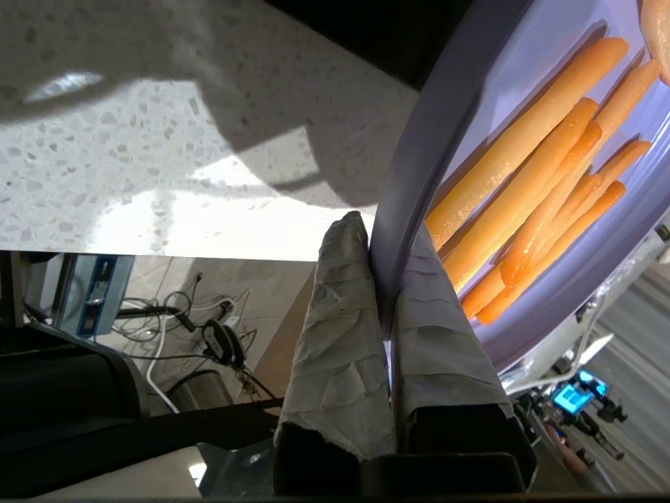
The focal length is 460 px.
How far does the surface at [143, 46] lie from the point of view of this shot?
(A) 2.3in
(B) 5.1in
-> (B)
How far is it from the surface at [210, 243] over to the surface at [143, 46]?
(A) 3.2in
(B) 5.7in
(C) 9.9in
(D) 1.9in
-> (A)
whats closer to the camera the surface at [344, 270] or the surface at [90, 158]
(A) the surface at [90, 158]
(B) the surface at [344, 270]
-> (B)
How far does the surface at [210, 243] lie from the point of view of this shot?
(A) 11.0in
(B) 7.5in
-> (B)
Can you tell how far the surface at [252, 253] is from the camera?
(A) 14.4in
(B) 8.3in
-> (B)
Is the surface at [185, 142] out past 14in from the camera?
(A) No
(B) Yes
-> (A)
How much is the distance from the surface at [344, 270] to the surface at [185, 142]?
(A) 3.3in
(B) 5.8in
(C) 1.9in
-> (A)
